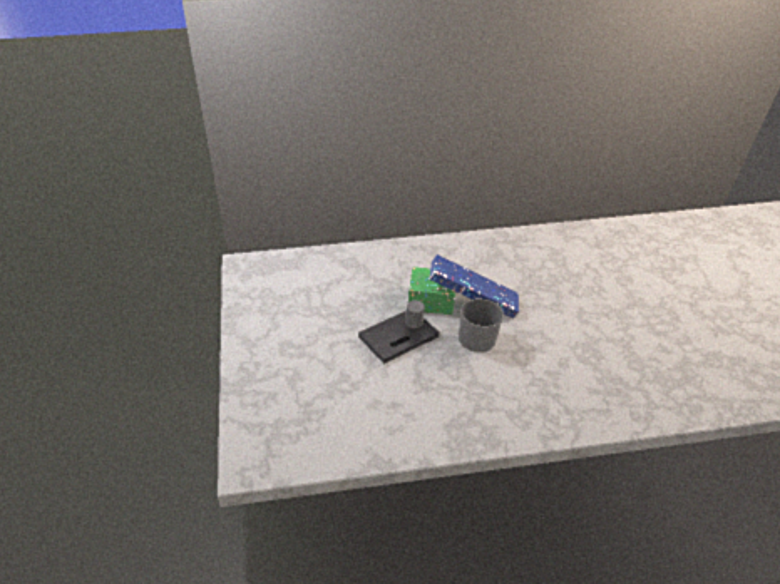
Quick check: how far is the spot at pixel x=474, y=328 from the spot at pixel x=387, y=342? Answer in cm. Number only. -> 15.0
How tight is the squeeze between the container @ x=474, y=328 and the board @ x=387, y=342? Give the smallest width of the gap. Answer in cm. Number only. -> 3.3
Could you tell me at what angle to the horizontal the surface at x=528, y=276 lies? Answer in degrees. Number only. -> 0
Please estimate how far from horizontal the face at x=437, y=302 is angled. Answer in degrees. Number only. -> 88
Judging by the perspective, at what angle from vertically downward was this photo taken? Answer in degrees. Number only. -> 50
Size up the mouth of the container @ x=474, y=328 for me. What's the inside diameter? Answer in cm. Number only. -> 6.9
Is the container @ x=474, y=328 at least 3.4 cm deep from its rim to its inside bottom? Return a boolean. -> true
